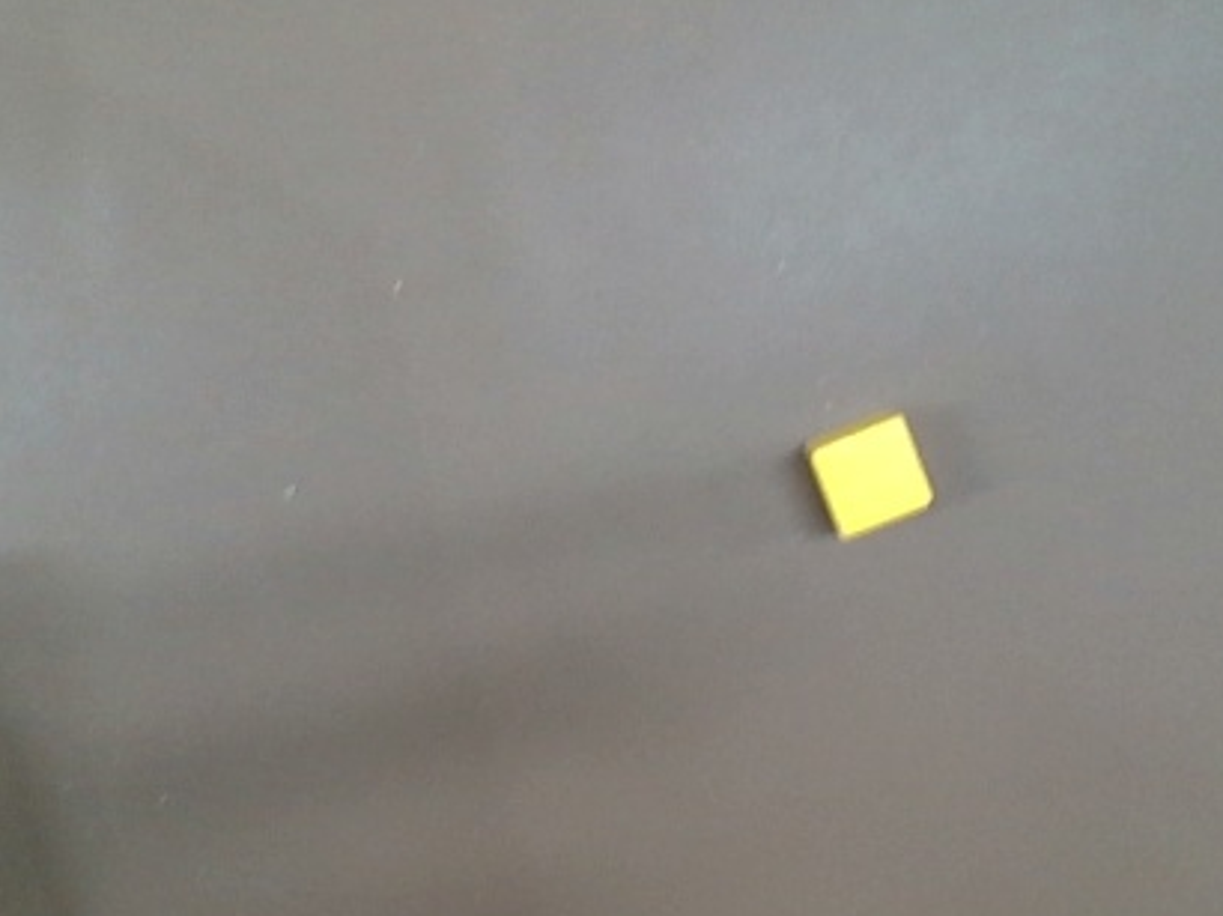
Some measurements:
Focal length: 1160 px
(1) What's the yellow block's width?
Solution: 5.8 centimetres.
